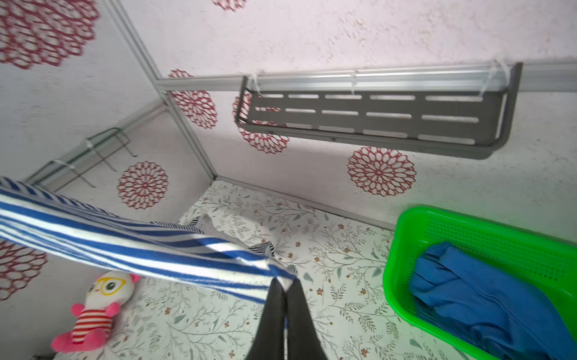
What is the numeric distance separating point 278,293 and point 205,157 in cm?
93.1

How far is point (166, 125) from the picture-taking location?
30.65 inches

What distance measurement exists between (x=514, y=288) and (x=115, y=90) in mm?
1100

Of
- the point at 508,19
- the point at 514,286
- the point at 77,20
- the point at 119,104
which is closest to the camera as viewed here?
the point at 508,19

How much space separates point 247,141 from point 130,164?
41.0cm

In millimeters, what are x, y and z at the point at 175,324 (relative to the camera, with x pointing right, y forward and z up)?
(-302, 548, -381)

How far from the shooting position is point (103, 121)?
613mm

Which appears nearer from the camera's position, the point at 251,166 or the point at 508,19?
the point at 508,19

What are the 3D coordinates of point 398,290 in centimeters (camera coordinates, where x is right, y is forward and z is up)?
(25.0, 45.1, -24.2)

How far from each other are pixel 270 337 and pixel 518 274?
2.221ft

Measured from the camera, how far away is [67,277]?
0.607 meters

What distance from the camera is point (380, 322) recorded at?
455mm

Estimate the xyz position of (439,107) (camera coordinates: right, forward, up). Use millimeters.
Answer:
(253, 333, 105)

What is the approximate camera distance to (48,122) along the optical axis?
1.701ft

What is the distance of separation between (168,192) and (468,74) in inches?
37.56

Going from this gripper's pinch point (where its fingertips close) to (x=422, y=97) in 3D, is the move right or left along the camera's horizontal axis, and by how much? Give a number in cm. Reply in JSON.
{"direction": "right", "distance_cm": 23.4}

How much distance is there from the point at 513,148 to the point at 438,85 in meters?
0.192

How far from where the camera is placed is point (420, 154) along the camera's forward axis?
460mm

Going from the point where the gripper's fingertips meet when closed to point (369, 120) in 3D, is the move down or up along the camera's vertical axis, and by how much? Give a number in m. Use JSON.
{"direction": "up", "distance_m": 0.148}

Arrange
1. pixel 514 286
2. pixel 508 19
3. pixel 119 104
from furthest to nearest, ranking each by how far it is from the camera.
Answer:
pixel 119 104, pixel 514 286, pixel 508 19

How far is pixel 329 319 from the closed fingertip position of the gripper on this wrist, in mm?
484

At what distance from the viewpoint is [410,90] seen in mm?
355

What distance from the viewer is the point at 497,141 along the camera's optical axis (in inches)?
10.61

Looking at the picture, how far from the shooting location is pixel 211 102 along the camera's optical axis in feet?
2.207

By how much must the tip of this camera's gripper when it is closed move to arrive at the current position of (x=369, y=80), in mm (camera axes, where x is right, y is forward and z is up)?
(156, 283, 216)

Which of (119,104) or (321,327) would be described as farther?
(119,104)

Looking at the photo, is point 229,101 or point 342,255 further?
point 229,101
